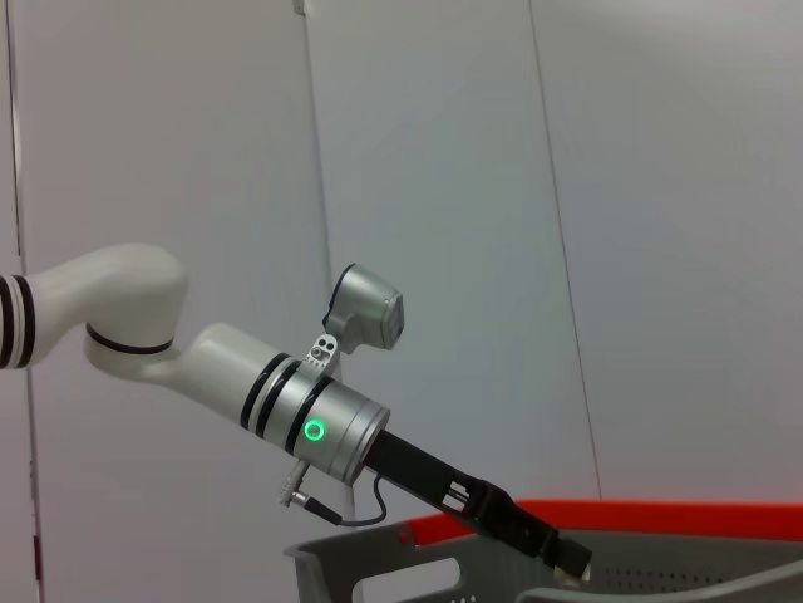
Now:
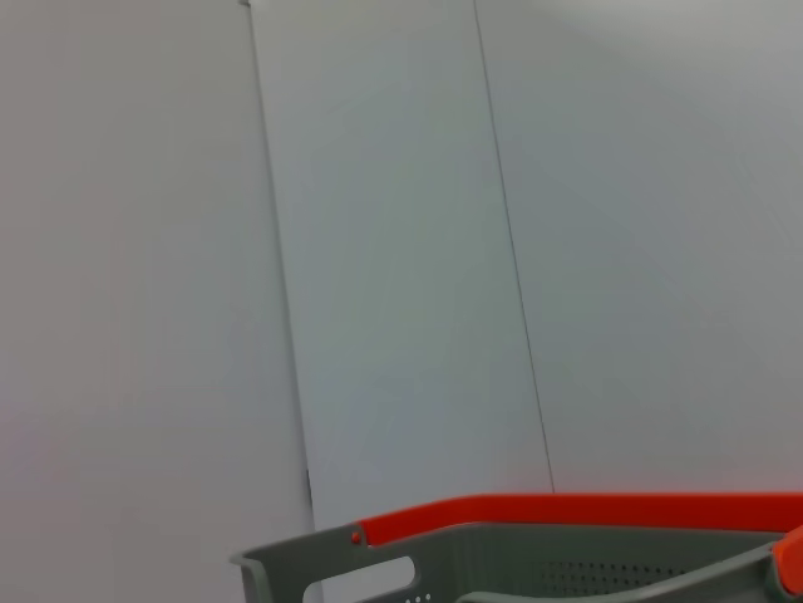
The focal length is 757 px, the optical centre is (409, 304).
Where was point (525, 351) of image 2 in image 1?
[574, 358]
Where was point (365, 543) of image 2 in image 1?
[413, 543]
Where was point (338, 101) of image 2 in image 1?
[391, 108]
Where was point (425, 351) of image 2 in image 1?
[473, 356]
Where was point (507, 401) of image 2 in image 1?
[555, 407]
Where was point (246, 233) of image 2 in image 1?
[297, 236]
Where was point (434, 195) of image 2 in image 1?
[486, 202]
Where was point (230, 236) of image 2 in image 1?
[281, 239]
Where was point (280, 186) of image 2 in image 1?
[331, 191]
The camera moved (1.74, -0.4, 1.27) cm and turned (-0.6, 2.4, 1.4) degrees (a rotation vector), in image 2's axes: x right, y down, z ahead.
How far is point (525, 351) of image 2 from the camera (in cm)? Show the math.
Match in image 1: (574, 358)
Lens distortion: small
With the camera's turn undone = (574, 358) rotated by (0.6, -2.4, -1.4) degrees = (542, 346)
Shift in x = 542 - 525 = 17 px
Pixels from centre = 542 - 409 = 133 px
Depth = (focal length * move right - pixels from centre * move ahead) / shift = (757 * 1.74 - 133 * 1.27) / 17 = (1317.18 - 168.91) / 17 = 1148.27 / 17 = 67.5 cm
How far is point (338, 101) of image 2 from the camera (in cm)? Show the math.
Match in image 1: (391, 108)
Lens distortion: small
With the camera's turn undone = (391, 108) rotated by (0.6, -2.4, -1.4) degrees = (354, 100)
Shift in x = 354 - 338 = 16 px
Pixels from centre = 354 - 409 = -55 px
Depth = (focal length * move right - pixels from centre * move ahead) / shift = (757 * 1.74 - (-55) * 1.27) / 16 = (1317.18 - (-69.85)) / 16 = 1387.03 / 16 = 86.7 cm
